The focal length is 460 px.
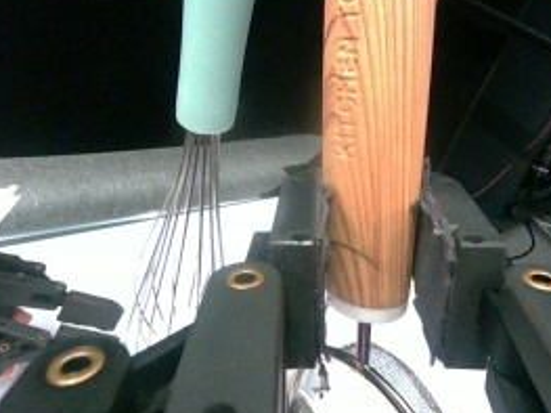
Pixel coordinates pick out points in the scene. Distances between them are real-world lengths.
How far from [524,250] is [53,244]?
5.540 ft

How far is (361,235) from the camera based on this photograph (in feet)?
0.32

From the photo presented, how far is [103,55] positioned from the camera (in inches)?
47.39

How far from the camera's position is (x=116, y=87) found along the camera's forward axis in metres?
1.28

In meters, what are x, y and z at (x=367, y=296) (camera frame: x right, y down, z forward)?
(0.021, 0.020, 0.100)

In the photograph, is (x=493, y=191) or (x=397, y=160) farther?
(x=493, y=191)

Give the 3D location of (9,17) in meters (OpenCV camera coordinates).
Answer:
(-0.592, -0.424, 1.063)

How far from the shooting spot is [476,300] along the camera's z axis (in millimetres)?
75

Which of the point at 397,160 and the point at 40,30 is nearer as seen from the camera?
the point at 397,160

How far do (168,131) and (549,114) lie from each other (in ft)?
3.74

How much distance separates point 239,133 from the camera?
1546 mm

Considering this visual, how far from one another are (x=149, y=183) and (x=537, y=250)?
1.44 metres

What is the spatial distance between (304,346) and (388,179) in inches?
1.48

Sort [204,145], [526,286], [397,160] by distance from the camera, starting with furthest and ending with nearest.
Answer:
[204,145] → [397,160] → [526,286]

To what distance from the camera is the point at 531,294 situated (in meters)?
0.07

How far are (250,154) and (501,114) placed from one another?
85.1 cm

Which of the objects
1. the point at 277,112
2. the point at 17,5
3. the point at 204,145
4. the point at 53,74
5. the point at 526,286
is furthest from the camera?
the point at 277,112

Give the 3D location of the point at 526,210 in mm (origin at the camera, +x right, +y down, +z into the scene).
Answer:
(1001, 18, 1720)

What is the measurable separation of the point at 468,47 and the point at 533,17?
24.0 centimetres

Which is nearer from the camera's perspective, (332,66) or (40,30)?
(332,66)

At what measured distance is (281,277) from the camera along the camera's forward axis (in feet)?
0.25

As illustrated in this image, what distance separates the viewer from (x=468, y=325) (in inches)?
3.01

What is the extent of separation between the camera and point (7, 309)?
325mm
